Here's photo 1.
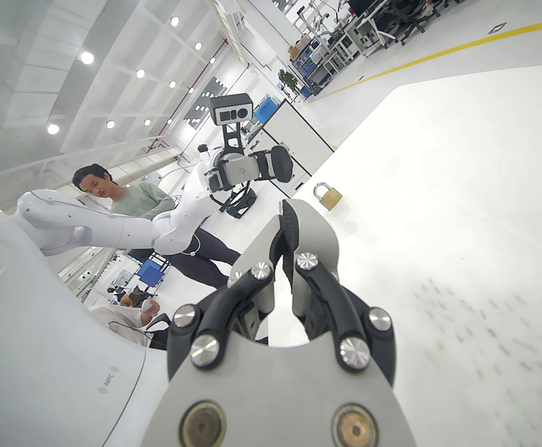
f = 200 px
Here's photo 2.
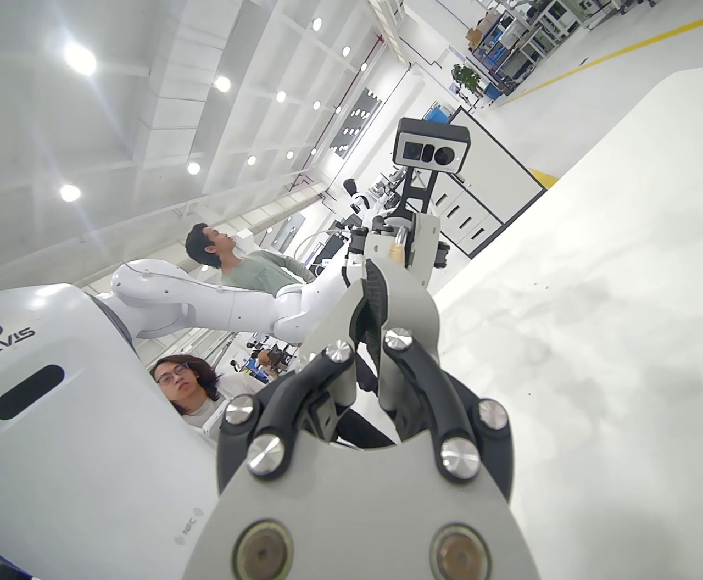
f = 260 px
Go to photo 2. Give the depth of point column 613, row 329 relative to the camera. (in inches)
8.8
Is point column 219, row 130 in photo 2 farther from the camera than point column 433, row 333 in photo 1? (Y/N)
Y.
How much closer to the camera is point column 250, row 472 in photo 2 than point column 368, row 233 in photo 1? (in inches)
10.5
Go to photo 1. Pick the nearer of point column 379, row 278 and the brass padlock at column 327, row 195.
point column 379, row 278
